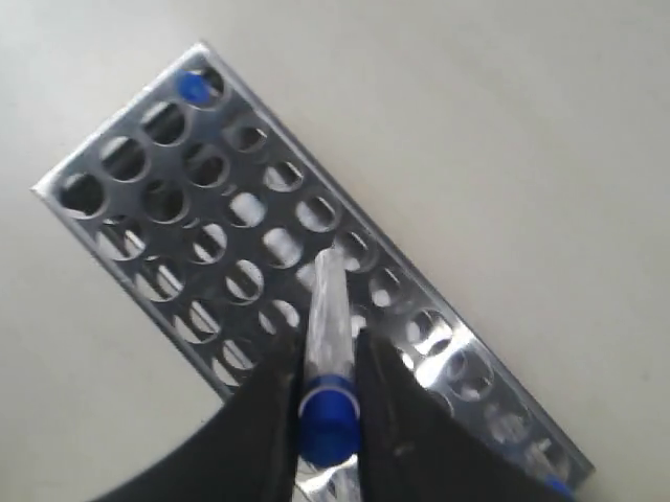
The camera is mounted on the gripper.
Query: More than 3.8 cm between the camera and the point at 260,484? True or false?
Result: True
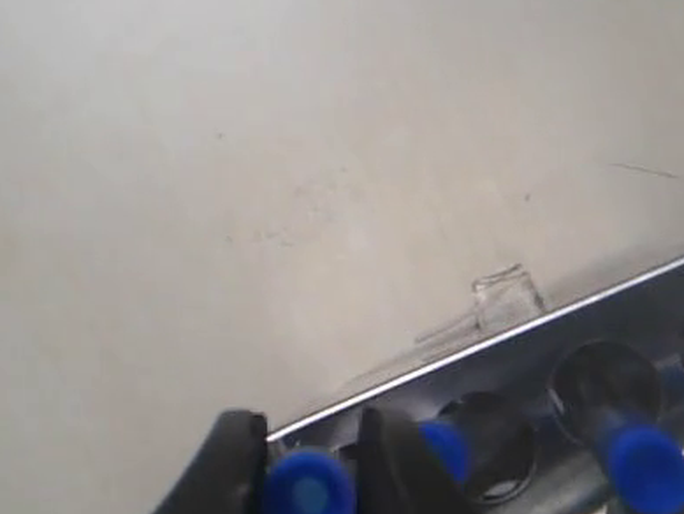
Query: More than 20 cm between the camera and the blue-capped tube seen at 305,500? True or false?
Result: False
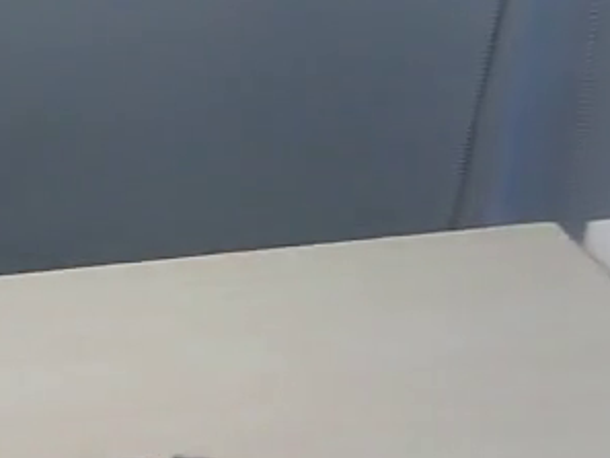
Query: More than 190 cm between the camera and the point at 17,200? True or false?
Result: False
